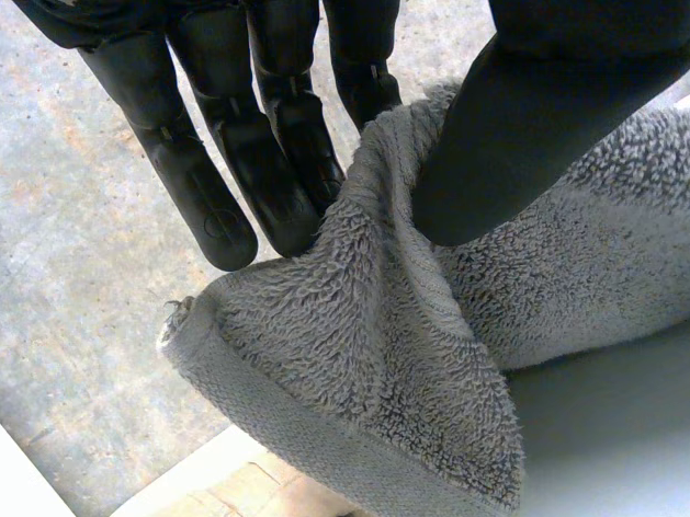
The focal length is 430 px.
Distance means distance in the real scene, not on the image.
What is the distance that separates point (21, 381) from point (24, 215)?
0.21 m

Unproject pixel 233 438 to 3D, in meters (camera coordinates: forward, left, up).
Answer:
(0.550, 0.144, -0.233)

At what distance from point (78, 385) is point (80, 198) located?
244mm

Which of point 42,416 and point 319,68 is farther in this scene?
point 319,68

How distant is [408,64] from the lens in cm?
67.4

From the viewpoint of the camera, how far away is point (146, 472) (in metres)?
0.57

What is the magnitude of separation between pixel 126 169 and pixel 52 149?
0.09 meters

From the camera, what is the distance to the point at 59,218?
55.3 cm

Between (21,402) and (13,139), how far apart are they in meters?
0.33

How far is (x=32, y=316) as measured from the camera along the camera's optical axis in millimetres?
544

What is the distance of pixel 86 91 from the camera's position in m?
0.56

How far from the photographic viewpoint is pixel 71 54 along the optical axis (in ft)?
1.84

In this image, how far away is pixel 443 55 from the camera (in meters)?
0.69

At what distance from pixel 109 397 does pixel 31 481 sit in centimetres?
12.2

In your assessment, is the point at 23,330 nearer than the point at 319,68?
Yes

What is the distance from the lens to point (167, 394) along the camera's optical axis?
0.58 m

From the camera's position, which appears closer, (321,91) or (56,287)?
(56,287)

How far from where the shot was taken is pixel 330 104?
644mm

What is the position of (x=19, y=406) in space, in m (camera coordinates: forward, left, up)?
(0.539, 0.413, -0.189)

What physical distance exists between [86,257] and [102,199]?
3.12 inches

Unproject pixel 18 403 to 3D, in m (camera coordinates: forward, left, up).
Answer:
(0.539, 0.414, -0.184)
